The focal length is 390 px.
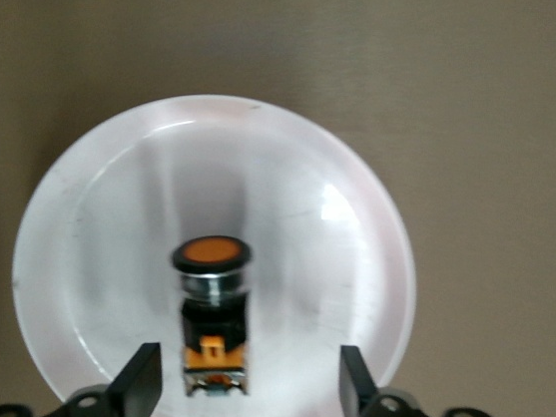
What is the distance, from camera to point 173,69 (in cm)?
17.8

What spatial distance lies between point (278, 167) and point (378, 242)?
0.060m

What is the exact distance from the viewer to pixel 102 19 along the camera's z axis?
17.4 centimetres

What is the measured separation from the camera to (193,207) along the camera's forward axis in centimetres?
18.6

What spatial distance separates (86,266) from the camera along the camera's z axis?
0.624ft

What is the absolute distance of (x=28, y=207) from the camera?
17.1 cm

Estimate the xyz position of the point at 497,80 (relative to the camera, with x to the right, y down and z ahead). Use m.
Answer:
(0.103, -0.060, 0.181)

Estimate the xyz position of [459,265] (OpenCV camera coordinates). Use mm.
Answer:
(94, 30, 198)

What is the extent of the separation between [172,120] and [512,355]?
215mm

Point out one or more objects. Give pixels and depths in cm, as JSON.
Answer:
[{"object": "orange switch", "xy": [211, 315], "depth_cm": 16.1}, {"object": "pink plate", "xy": [88, 229], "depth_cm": 18.7}]

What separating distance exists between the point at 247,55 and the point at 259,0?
0.024 meters

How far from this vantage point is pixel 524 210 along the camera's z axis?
0.192 metres

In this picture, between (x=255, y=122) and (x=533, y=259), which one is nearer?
(x=255, y=122)

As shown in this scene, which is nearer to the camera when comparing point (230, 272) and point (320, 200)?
point (230, 272)

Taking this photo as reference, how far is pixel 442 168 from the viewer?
0.188 metres

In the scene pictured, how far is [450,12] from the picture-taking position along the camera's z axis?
0.176m

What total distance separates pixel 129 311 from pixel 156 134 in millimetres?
91
